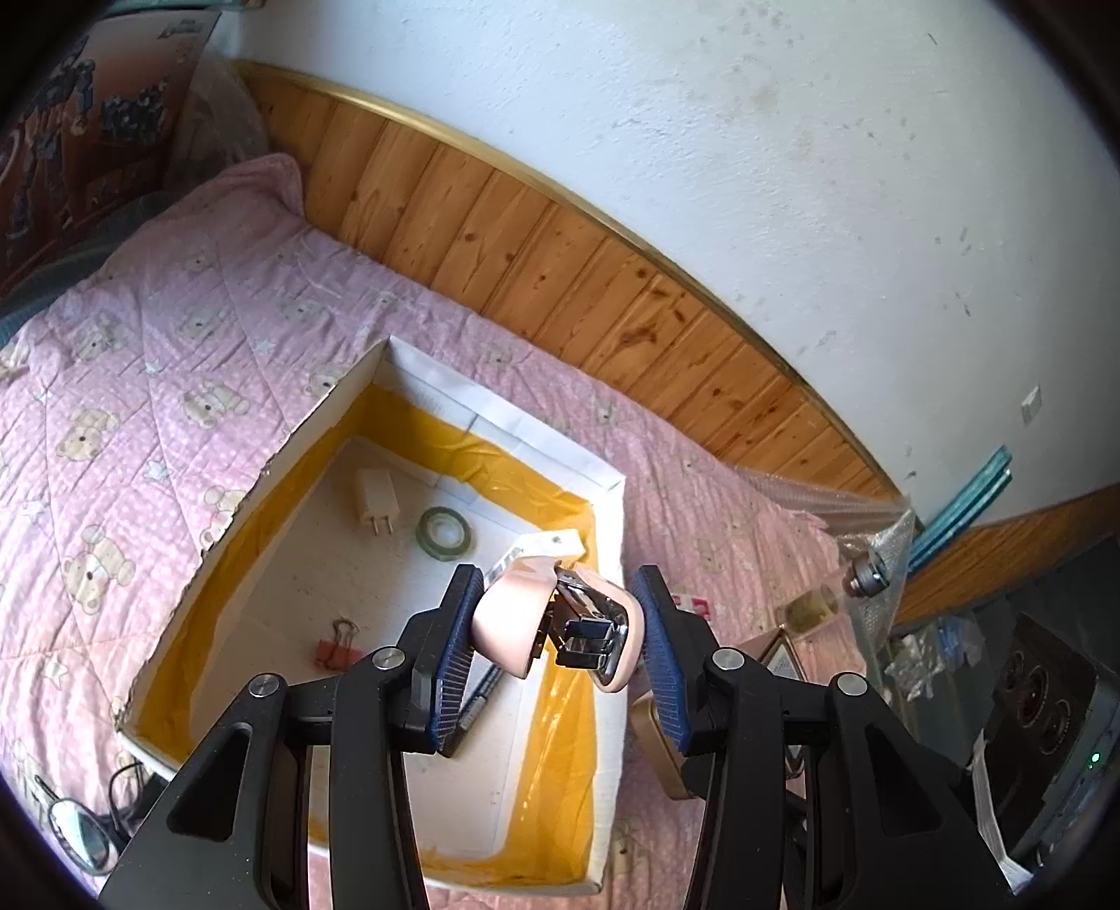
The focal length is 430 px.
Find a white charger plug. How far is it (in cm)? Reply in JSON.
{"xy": [378, 501], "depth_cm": 32.1}
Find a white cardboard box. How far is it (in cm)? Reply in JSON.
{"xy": [609, 505], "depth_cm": 34.5}
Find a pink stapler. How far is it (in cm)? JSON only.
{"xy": [552, 619], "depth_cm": 10.8}
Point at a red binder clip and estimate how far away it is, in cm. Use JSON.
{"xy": [336, 647], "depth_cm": 23.8}
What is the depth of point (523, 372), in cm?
59.3
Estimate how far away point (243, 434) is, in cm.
29.8
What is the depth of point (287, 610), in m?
0.245
